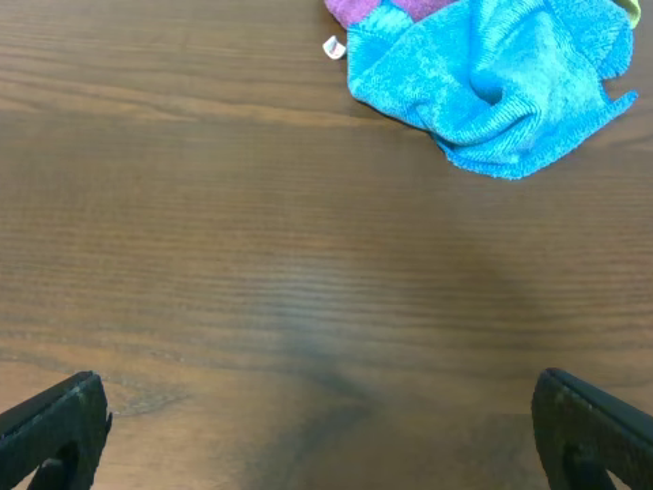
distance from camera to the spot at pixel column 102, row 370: 20 cm
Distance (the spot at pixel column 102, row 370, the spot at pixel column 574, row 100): 31 cm
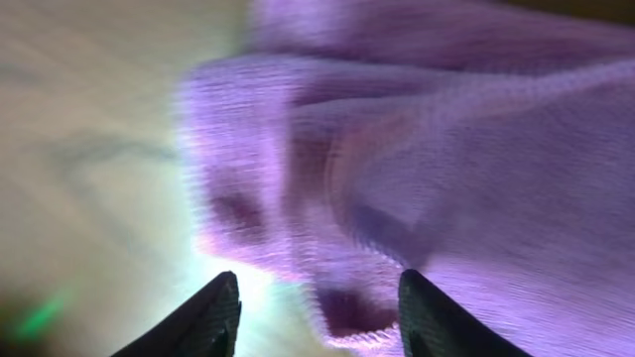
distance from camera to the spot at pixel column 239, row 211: 13 cm
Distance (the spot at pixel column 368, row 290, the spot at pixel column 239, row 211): 6 cm
